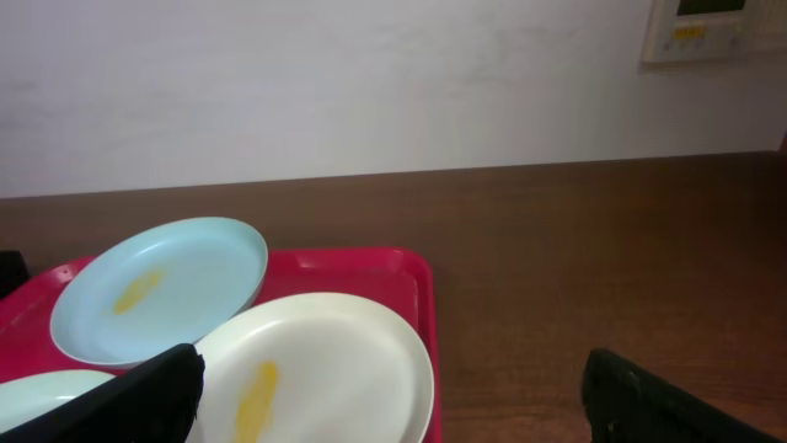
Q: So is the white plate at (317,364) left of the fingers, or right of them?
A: left
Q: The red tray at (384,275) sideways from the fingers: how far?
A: 0.8 cm left
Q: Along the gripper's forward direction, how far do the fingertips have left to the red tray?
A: 26.8 cm
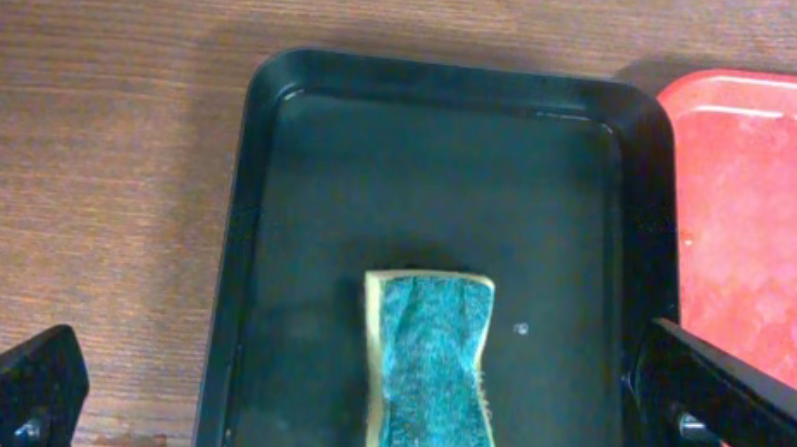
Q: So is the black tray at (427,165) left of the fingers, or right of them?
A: right
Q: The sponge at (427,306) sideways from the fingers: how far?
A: 2.8 cm right
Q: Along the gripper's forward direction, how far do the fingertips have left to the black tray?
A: 17.8 cm
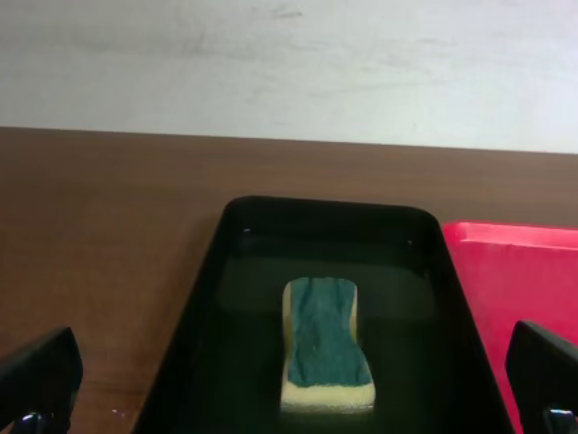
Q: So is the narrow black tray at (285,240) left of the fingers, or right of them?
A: left
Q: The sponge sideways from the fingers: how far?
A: 1.8 cm right
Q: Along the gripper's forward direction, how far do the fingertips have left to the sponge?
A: 10.8 cm
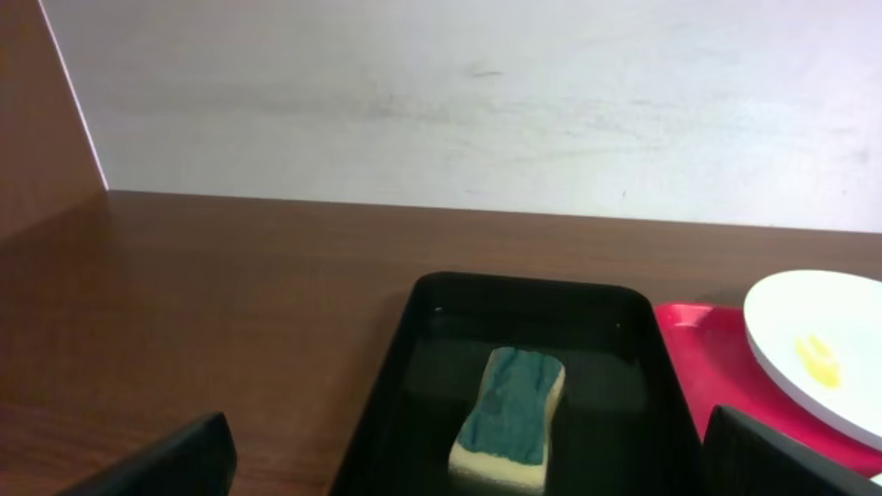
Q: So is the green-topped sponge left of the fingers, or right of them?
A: right
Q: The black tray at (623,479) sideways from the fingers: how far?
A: 8.9 cm right
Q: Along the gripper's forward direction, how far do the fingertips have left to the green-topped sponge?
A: 11.9 cm
